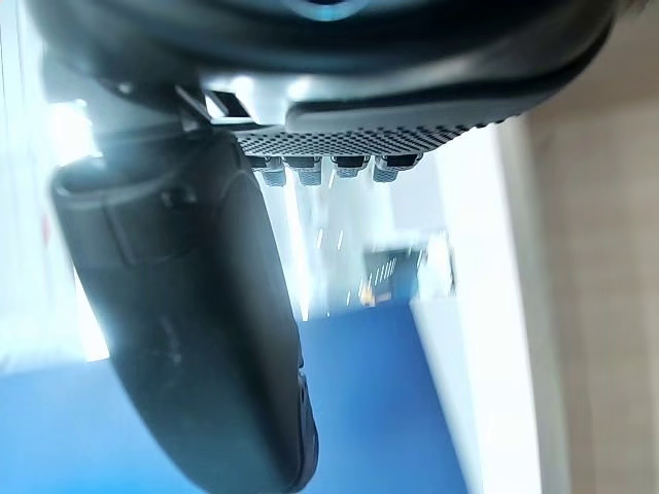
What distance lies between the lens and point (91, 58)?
0.148ft

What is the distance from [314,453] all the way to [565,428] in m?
0.190

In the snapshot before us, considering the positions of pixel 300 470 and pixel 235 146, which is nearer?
pixel 235 146

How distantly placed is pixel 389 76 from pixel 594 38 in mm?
44

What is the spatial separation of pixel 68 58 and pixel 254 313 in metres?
0.052

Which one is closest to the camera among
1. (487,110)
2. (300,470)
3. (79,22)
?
(79,22)

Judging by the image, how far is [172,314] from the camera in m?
0.055

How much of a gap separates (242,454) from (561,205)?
0.220m

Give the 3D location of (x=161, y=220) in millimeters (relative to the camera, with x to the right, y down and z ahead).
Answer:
(-27, -5, 48)

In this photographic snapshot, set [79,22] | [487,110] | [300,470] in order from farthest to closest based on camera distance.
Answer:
1. [300,470]
2. [487,110]
3. [79,22]

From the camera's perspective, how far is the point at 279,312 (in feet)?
0.253

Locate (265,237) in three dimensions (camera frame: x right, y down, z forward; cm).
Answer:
(-1.6, -0.3, 7.2)

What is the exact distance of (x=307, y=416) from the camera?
94mm

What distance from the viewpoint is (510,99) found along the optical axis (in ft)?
0.193

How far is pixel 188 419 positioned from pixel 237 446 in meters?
0.014

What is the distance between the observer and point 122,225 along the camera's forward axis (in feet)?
0.155

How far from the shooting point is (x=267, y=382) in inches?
2.83

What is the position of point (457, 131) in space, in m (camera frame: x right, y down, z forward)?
(0.029, -0.029, 0.074)

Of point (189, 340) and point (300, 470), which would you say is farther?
point (300, 470)

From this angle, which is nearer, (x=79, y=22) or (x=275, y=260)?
(x=79, y=22)

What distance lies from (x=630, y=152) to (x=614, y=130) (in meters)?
0.017

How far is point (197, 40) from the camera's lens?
4.2 cm

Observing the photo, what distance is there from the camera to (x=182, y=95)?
1.98 inches
